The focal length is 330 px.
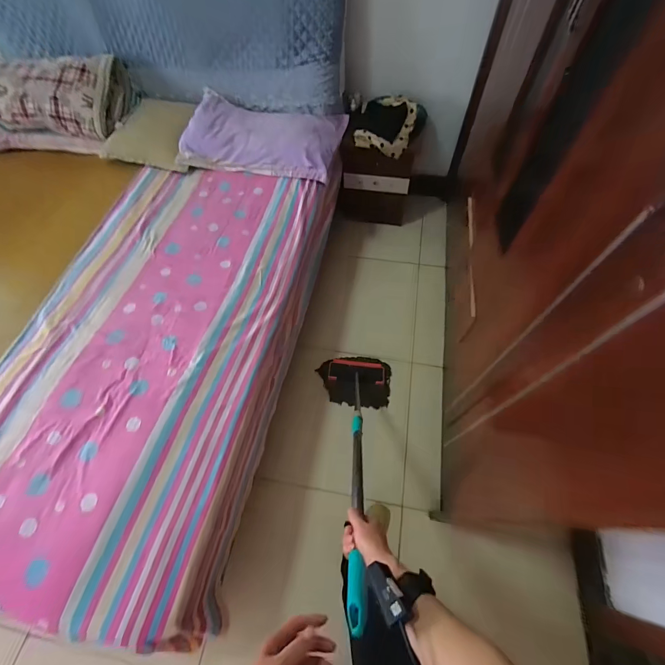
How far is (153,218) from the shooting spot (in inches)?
51.26

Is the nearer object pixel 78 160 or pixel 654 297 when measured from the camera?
pixel 654 297

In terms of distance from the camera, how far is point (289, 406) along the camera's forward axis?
4.694 ft

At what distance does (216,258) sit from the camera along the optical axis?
1229 mm

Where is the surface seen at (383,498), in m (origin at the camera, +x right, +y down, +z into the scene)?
(0.200, 0.654, 1.284)

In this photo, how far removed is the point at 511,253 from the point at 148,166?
153.8 centimetres

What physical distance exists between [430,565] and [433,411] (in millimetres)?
571

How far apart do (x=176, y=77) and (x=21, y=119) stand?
69.4 centimetres

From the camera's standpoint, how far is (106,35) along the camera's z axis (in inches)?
59.05

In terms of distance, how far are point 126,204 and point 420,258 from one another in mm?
1431

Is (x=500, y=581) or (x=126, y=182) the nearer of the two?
(x=500, y=581)

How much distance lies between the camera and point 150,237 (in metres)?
1.27

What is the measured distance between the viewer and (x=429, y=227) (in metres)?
1.94

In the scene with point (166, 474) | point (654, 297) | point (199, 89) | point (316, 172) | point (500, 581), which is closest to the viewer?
point (654, 297)

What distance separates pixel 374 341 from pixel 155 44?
1690mm

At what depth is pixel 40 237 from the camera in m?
1.28

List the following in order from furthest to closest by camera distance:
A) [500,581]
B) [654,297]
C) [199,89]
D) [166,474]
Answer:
[199,89], [500,581], [166,474], [654,297]

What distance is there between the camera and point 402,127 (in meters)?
1.56

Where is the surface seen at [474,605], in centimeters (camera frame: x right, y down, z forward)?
(46.2, 88.9, 106.4)

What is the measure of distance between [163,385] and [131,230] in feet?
2.24

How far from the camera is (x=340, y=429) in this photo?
4.585 feet

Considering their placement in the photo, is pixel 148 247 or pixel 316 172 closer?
pixel 148 247

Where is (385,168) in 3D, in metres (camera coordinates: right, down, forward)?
(0.280, -0.864, 1.721)
